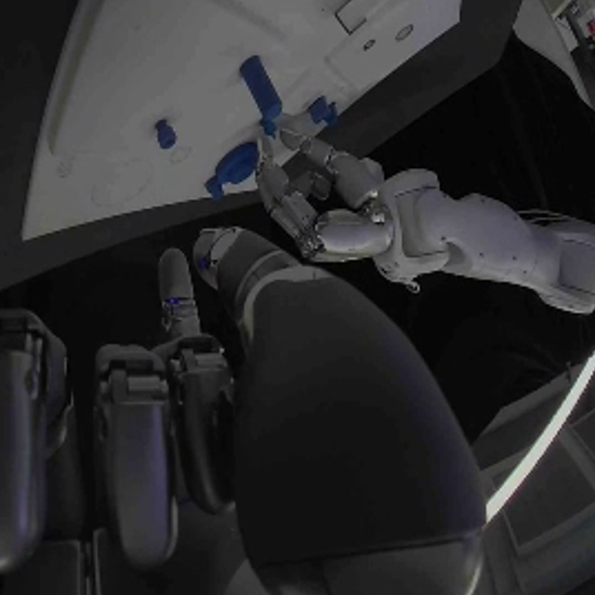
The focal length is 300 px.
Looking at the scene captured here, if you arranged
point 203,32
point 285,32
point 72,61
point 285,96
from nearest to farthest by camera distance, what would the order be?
point 72,61 < point 203,32 < point 285,32 < point 285,96

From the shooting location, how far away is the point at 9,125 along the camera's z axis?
4.11 inches

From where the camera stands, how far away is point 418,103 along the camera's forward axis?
60.1cm

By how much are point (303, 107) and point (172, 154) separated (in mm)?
157

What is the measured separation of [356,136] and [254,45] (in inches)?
17.99

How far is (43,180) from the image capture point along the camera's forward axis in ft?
0.498

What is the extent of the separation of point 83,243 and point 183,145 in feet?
0.496

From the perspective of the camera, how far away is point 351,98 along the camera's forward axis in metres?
0.381

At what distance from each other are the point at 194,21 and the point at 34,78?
0.087 metres

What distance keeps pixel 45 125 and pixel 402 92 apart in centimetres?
53.8

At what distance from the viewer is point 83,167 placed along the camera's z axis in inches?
6.87

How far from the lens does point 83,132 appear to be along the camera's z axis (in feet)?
0.435

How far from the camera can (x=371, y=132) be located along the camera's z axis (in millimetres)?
609

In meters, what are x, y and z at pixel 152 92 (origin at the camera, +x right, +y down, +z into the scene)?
(-0.083, -0.101, 0.149)

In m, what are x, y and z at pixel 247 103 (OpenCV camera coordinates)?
(-0.039, -0.134, 0.235)

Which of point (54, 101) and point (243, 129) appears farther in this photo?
point (243, 129)

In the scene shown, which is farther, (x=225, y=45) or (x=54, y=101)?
(x=225, y=45)

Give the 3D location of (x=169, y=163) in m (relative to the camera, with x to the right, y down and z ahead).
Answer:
(-0.118, -0.104, 0.255)

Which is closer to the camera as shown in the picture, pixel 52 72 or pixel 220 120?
pixel 52 72

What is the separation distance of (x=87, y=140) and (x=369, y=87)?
0.362 m

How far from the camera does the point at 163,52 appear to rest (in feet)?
0.424

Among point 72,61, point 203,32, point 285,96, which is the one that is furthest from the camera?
point 285,96

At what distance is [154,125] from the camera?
0.177m
